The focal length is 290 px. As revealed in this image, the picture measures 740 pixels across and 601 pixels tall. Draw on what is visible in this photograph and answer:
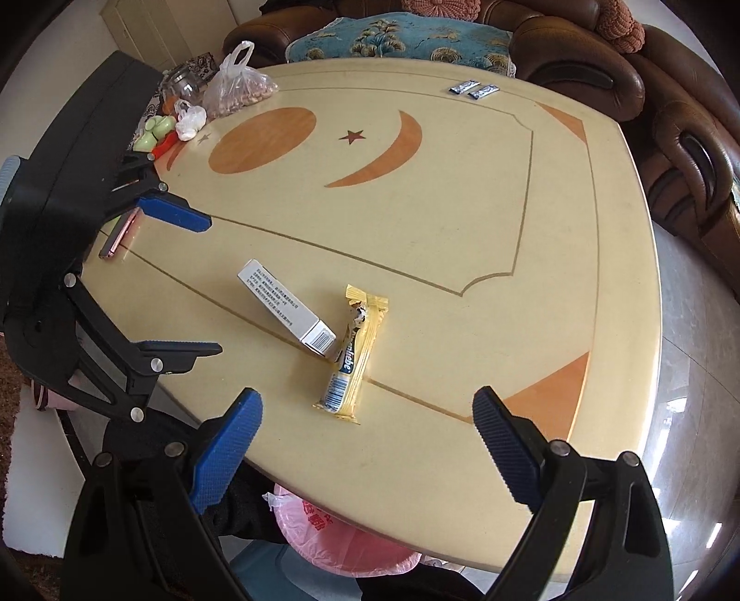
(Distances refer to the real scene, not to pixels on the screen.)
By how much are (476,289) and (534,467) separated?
199mm

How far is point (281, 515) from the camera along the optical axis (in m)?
0.359

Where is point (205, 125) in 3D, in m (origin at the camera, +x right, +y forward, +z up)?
(-0.378, 0.478, 0.439)

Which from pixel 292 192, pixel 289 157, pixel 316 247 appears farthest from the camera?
pixel 289 157

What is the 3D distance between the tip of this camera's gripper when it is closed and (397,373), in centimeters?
10.3

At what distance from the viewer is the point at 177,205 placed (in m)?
0.146

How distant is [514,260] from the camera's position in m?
0.248

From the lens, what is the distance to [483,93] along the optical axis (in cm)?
35.9

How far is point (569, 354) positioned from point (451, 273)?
0.447 ft

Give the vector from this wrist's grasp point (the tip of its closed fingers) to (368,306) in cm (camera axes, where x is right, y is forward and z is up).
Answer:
(0.1, 10.2, 4.1)

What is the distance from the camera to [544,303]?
9.01 inches

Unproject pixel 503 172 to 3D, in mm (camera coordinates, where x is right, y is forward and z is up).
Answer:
(170, 291, 173)

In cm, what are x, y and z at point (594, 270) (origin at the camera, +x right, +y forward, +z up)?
(24.4, 23.1, 4.5)

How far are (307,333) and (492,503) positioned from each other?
7.92 inches

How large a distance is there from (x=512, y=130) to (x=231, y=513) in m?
0.753

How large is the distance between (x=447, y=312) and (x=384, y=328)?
0.187 ft

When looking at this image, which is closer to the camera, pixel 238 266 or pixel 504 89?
pixel 238 266

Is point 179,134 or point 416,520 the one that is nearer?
point 416,520

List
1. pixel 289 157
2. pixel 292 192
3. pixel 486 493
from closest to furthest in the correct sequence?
pixel 486 493 → pixel 292 192 → pixel 289 157

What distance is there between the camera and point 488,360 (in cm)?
22.1

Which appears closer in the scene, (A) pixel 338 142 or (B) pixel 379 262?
(B) pixel 379 262

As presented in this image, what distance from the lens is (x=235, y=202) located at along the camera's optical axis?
1.108 feet

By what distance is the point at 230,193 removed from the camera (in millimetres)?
348

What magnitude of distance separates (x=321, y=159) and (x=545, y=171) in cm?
30.3

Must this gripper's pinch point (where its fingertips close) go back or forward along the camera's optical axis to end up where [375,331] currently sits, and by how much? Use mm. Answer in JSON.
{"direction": "forward", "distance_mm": 96}

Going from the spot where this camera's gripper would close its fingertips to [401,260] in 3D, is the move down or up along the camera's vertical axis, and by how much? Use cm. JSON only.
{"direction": "up", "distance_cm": 8.6}

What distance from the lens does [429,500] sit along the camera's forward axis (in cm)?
18.7
